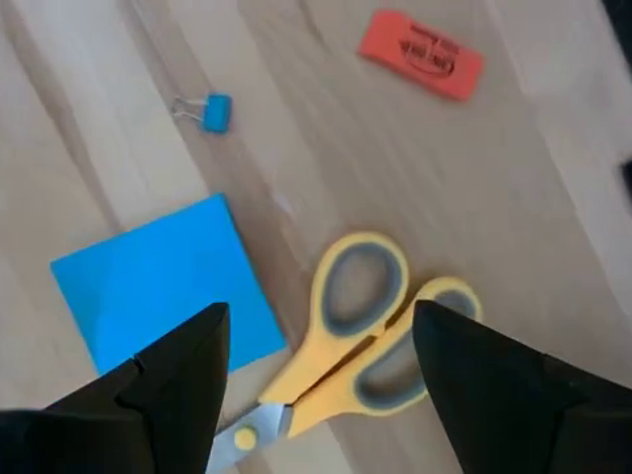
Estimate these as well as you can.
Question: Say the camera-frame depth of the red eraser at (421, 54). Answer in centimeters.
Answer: about 16.9 cm

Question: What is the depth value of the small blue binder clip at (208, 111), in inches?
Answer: about 6.6 in

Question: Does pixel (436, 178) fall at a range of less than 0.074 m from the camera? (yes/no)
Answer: no

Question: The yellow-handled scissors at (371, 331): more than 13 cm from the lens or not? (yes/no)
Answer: yes

